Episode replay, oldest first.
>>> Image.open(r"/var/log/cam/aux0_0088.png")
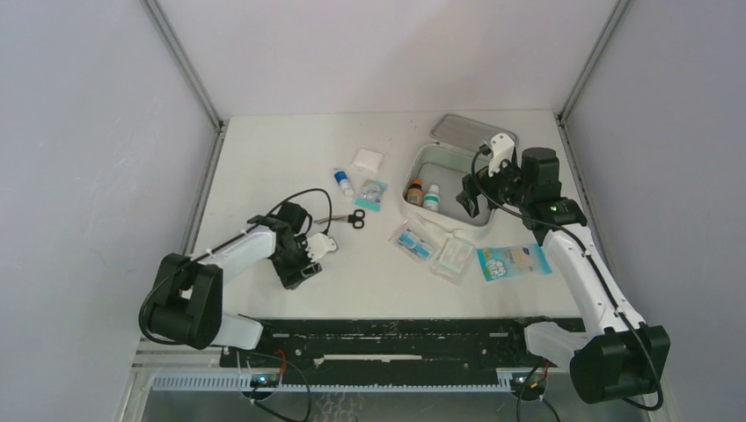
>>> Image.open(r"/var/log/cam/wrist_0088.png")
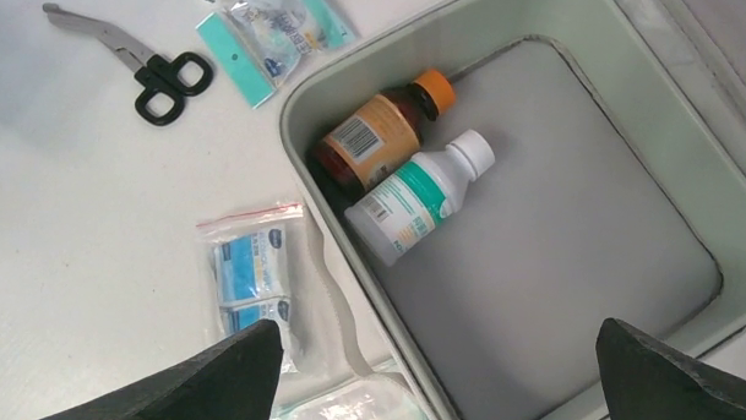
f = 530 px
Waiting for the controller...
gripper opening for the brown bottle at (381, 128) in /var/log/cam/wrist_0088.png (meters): 0.044
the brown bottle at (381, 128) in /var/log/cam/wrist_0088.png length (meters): 0.102
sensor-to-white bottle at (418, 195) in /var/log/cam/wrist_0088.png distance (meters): 0.321
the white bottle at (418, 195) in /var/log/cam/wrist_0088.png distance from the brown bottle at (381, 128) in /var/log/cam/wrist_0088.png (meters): 0.051
